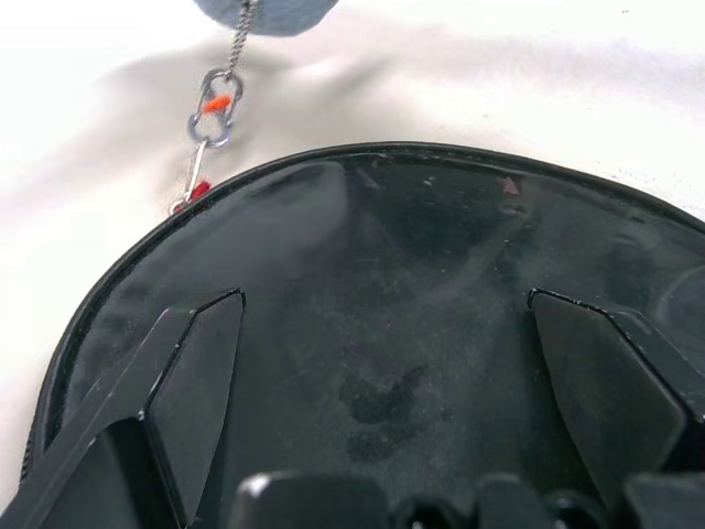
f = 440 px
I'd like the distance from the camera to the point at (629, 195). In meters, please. 0.132 meters
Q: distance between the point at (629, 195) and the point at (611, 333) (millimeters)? 78 millimeters
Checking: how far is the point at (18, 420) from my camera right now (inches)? 4.1 inches
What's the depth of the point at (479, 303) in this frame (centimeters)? 11.2 centimeters
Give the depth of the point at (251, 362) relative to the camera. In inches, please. 4.1 inches
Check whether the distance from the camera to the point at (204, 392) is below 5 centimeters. No
